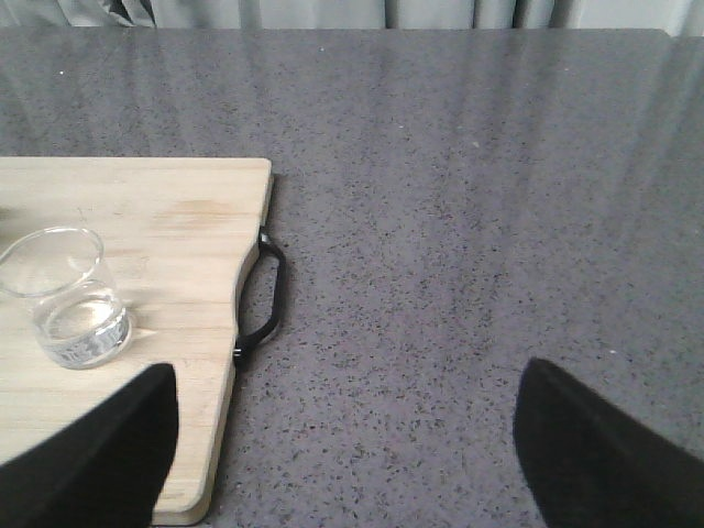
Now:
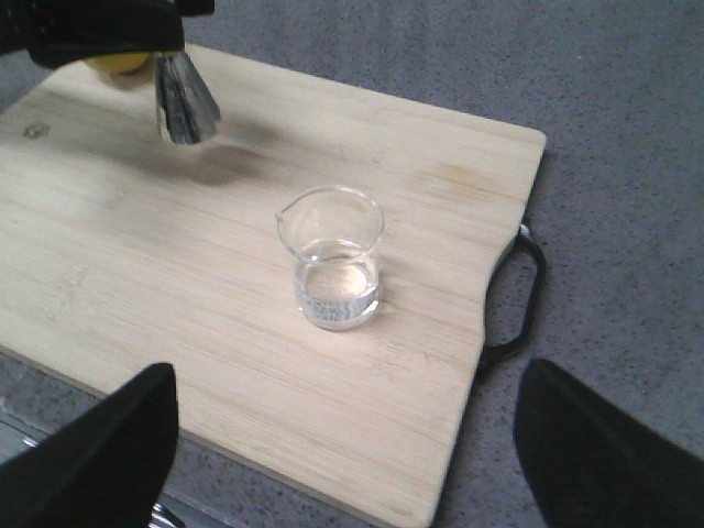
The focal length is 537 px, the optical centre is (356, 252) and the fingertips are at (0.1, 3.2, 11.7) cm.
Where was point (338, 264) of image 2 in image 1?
[80, 305]
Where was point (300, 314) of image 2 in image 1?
[52, 363]
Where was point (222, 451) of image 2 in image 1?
out of view
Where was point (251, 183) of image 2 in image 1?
out of view
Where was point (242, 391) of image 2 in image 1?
out of view
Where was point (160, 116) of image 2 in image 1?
out of view
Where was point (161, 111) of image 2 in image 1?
out of view
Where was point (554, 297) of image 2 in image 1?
[300, 284]
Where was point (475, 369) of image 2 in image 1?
[231, 356]
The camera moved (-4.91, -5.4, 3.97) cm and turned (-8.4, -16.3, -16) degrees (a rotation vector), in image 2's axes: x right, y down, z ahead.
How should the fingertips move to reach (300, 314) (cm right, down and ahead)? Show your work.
Same point in image 1: (52, 363)
Lens distortion: small
Corrected for the turn = (52, 363) rotated by (8.4, 16.3, 16) degrees = (224, 218)
Parallax in y = 218 - 314 = -96 px
Pixels from centre = 218 - 252 = -34 px
Depth = (focal length * move down - pixels from centre * move ahead) / parallax = (537 * (-5.4) - (-34) * 3.97) / (-96) = (-2899.8 - (-134.98)) / (-96) = -2764.82 / (-96) = 28.8 cm
Right of the camera = (x - centre x) * depth / focal length = (300 - 356) * 28.8 / 537 = -3.0 cm
Down from the camera = (y - centre y) * depth / focal length = (314 - 252) * 28.8 / 537 = 3.3 cm
From the fingertips = (right, down, depth) - fingertips = (-3.0, 3.3, 28.8) - (0.1, 3.2, 11.7) = (-3.1, 0.1, 17.1) cm
Between the fingers? no
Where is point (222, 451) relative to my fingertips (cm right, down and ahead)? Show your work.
Same point in image 1: out of view, so can't triangulate
Depth by eye ≈ 25.1 cm
Right of the camera = (x - centre x) * depth / focal length = (222 - 356) * 25.1 / 537 = -6.3 cm
Down from the camera = (y - centre y) * depth / focal length = (451 - 252) * 25.1 / 537 = 9.3 cm
From the fingertips = (right, down, depth) - fingertips = (-6.3, 9.3, 25.1) - (0.1, 3.2, 11.7) = (-6.4, 6.1, 13.4) cm
Between the fingers? no
